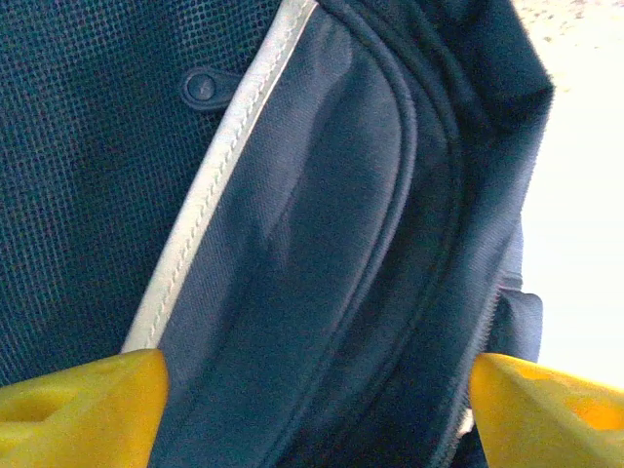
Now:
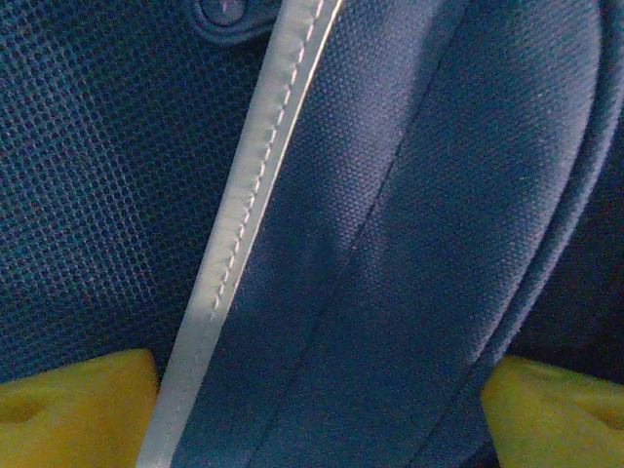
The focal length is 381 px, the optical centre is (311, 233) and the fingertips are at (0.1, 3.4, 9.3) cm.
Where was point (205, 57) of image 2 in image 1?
[184, 115]
